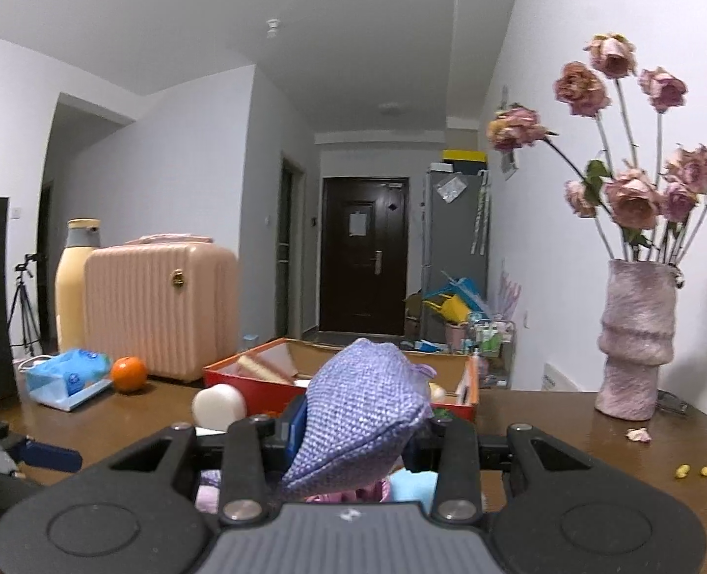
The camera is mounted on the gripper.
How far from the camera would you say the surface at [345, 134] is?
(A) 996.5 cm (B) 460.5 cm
(B)

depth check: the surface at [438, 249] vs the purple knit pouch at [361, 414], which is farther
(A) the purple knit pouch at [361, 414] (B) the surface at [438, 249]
(B)

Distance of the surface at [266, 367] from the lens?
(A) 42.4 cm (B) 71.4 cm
(A)

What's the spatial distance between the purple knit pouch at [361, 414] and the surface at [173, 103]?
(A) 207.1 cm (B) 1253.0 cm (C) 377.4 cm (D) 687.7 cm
(C)

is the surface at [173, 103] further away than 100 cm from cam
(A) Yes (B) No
(A)

